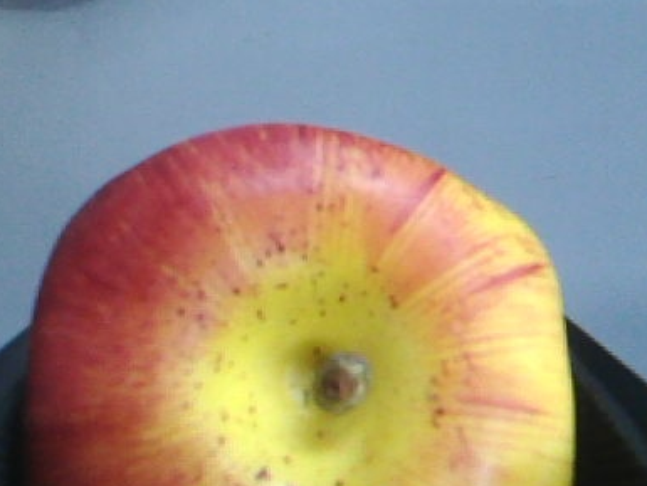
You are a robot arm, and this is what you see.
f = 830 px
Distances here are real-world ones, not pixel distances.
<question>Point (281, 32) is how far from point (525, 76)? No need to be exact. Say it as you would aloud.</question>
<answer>Forty-three centimetres.</answer>
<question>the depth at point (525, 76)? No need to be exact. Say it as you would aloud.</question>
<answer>One hundred forty centimetres.</answer>
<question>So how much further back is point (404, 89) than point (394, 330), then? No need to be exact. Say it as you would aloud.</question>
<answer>One hundred twenty-seven centimetres.</answer>
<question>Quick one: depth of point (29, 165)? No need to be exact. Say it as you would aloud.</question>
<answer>One hundred twenty-seven centimetres.</answer>
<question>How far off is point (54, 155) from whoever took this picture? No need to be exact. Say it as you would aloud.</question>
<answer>One hundred twenty-eight centimetres.</answer>
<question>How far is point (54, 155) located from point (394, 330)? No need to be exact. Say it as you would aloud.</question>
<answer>One hundred twenty-seven centimetres.</answer>
